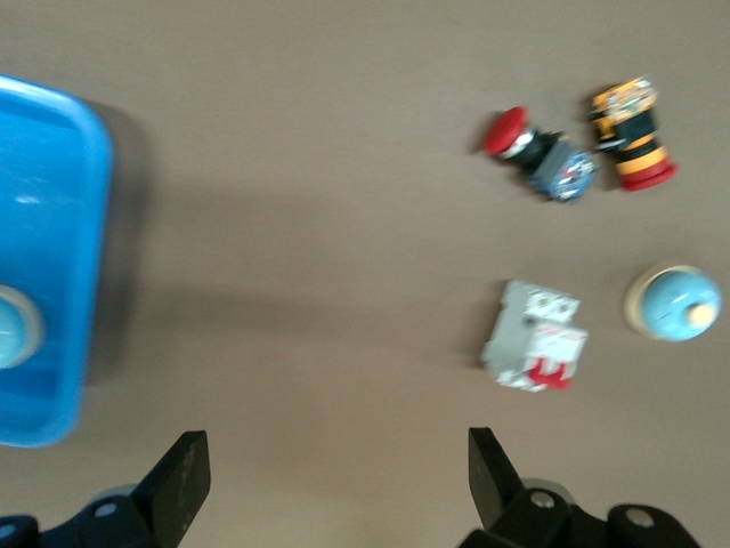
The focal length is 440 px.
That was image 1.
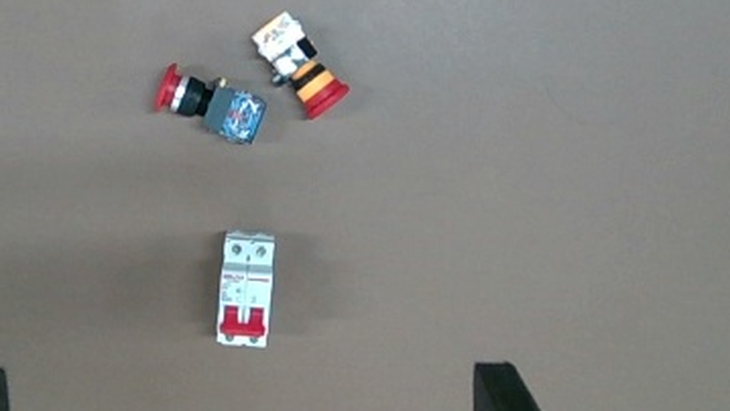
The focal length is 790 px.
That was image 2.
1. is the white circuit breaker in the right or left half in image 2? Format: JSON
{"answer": "left"}
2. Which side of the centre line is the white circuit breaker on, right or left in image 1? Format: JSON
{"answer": "right"}
